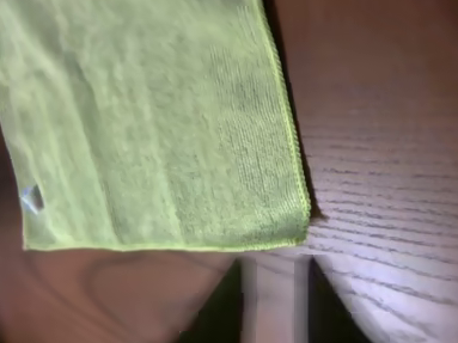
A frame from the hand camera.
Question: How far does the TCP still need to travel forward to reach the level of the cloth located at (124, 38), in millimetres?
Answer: about 178 millimetres

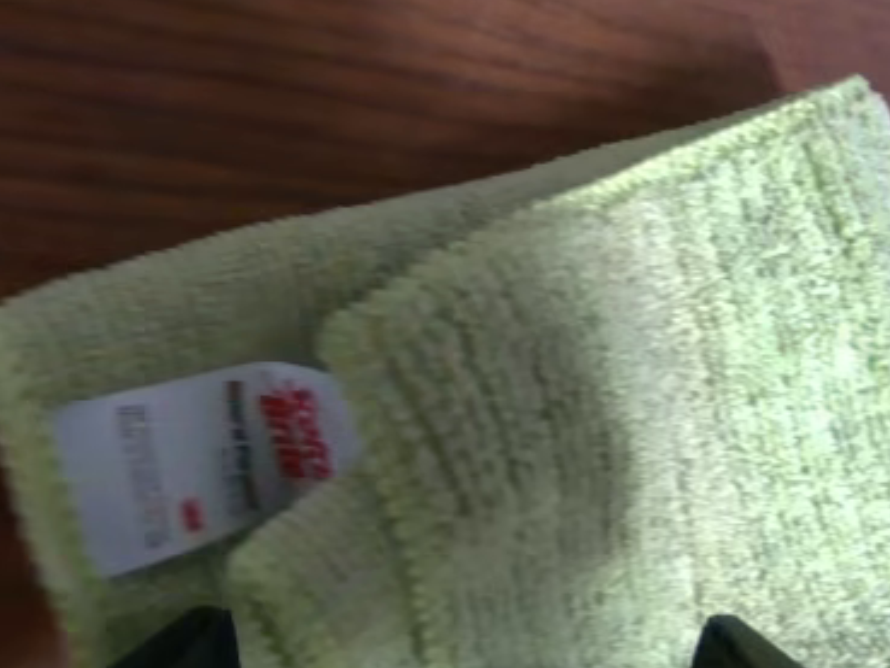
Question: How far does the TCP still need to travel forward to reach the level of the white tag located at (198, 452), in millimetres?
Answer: about 7 millimetres

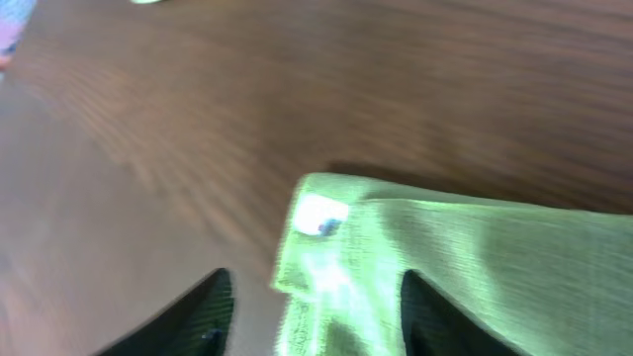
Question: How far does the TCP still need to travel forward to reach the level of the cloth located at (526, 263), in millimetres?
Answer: about 25 millimetres

